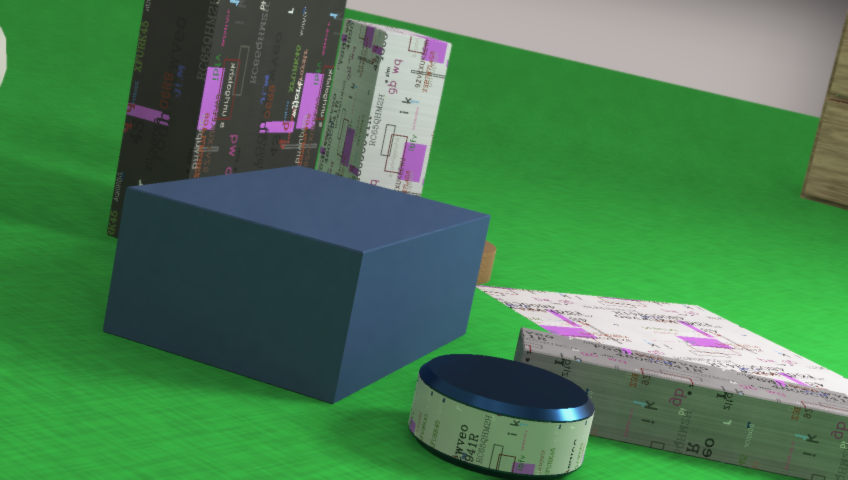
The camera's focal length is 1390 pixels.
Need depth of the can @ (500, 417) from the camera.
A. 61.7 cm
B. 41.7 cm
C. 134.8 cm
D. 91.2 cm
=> A. 61.7 cm
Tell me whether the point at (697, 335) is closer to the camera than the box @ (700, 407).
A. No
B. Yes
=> A. No
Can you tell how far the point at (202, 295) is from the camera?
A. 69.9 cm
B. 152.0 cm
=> A. 69.9 cm
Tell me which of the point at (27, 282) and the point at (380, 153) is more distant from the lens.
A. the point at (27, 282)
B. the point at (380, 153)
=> B. the point at (380, 153)
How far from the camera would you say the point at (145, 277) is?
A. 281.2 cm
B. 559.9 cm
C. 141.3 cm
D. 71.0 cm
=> D. 71.0 cm
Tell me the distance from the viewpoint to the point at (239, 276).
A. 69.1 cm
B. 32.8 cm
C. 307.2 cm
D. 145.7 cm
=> A. 69.1 cm
